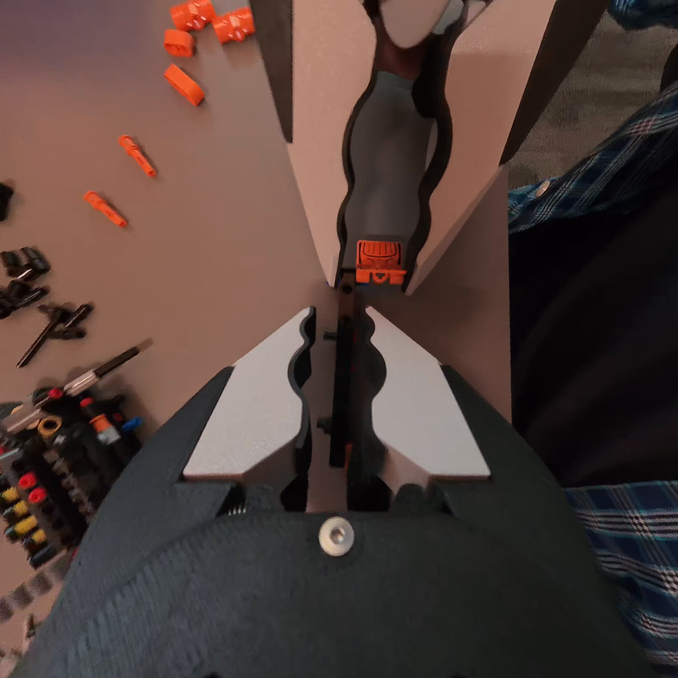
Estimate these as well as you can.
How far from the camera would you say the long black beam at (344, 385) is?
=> 15.8 cm.
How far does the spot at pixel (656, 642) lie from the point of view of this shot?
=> 12.1 cm.
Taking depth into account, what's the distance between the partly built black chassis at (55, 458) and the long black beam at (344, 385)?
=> 14.8 cm.
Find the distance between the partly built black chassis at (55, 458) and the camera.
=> 14.1 cm.
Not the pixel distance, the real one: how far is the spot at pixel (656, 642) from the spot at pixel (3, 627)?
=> 32.9 cm.
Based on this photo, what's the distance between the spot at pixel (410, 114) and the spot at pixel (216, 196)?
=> 12.5 cm.
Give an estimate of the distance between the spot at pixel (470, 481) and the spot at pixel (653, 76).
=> 161.0 cm.
